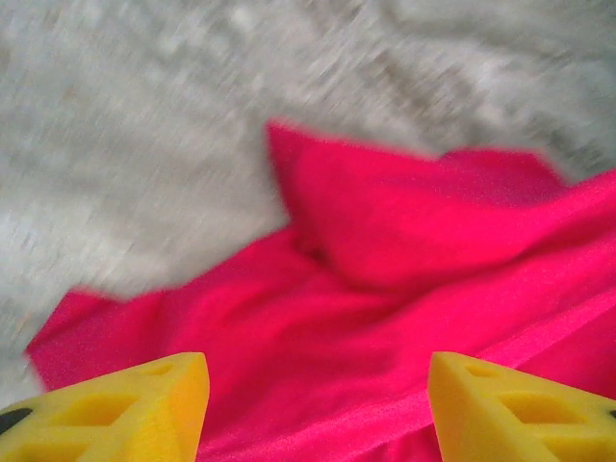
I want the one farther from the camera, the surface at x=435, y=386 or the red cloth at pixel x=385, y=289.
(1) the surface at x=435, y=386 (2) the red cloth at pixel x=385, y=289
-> (2) the red cloth at pixel x=385, y=289
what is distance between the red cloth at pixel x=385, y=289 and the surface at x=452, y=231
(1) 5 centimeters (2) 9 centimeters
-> (1) 5 centimeters
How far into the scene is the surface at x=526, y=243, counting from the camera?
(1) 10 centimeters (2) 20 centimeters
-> (2) 20 centimeters
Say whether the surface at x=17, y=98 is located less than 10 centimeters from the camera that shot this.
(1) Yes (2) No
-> (2) No
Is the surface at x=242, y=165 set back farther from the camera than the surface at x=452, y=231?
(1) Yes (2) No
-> (1) Yes
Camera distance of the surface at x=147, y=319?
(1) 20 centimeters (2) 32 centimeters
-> (1) 20 centimeters
